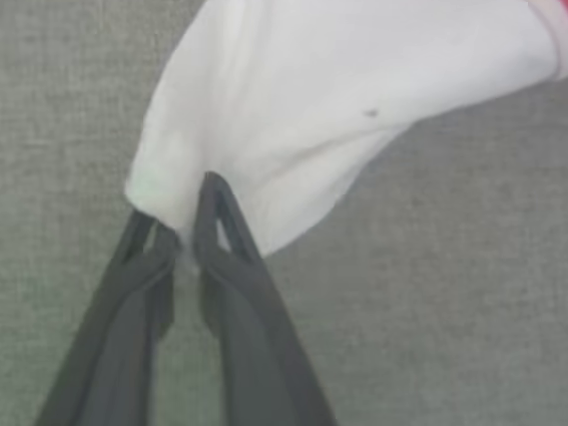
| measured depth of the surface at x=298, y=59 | 0.125m. |
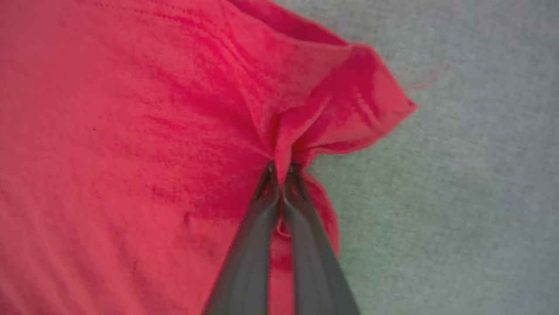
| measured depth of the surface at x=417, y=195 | 0.086m. |
